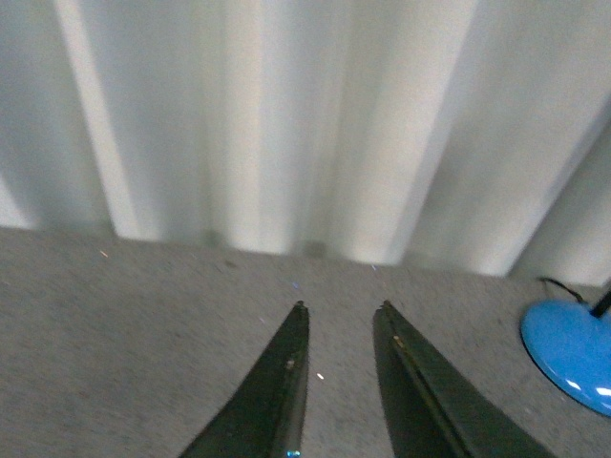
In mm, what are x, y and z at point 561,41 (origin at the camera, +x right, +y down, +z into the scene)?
(225, -170, 331)

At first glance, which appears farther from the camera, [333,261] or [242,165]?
[333,261]

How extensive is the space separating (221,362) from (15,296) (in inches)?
8.93

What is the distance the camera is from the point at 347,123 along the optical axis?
0.38 metres

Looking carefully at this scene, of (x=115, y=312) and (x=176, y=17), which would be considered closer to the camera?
(x=176, y=17)

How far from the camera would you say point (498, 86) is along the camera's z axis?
36.6cm

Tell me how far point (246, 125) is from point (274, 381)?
331 millimetres

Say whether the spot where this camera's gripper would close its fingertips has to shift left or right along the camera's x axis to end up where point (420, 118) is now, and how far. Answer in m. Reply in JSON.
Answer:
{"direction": "right", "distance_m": 0.098}

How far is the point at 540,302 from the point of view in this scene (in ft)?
1.47

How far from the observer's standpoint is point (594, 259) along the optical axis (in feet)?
1.56

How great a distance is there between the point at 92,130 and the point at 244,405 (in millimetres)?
402

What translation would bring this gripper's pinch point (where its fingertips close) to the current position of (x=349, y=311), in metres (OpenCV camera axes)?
(0.040, 0.063, 0.317)

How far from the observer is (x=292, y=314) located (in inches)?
3.56

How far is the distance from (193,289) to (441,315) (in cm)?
27.9

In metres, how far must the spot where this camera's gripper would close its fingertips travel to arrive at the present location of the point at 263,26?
0.29

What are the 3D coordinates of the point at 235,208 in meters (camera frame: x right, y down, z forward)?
(-0.079, -0.030, 0.433)

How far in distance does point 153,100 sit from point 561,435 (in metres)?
0.49

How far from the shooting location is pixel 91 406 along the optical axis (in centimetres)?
30.5

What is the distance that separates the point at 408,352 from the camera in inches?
3.06

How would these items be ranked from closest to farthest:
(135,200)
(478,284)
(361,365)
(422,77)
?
(422,77) < (361,365) < (135,200) < (478,284)

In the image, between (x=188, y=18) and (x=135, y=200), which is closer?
(x=188, y=18)

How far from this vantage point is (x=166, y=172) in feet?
1.38

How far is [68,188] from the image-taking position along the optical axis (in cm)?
44.6

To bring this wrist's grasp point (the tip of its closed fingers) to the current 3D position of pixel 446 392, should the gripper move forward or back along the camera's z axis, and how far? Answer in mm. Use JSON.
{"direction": "back", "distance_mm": 34}

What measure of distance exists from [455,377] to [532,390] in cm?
37.4

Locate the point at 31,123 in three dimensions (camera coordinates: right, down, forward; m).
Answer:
(-0.287, -0.117, 0.396)

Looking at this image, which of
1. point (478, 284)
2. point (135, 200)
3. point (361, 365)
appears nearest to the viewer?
point (361, 365)
